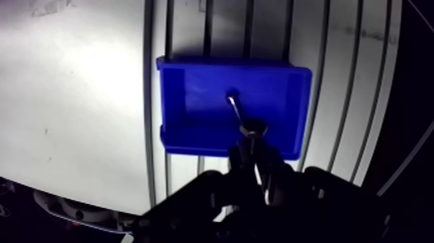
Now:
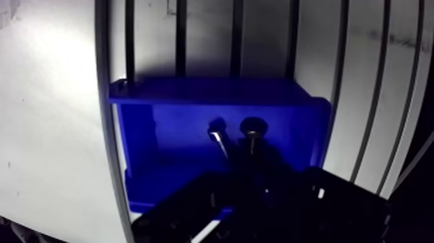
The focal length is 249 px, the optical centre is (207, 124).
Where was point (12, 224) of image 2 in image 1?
[35, 193]
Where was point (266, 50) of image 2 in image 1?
[269, 39]
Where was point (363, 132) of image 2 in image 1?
[343, 104]
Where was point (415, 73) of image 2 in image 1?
[385, 60]
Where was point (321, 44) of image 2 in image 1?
[309, 36]
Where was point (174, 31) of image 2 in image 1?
[203, 23]
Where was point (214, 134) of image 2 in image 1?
[229, 98]
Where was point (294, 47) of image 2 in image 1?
[289, 38]
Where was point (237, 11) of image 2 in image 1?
[249, 11]
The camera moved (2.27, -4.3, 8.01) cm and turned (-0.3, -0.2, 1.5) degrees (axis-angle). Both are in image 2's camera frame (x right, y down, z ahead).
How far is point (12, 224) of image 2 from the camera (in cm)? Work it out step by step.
Match in image 1: (35, 193)
Lens distortion: too large to triangulate
Depth ≈ 35.1 cm
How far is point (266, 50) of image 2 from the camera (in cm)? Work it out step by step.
Match in image 1: (269, 39)
Lens distortion: too large to triangulate
Depth ≈ 20.9 cm
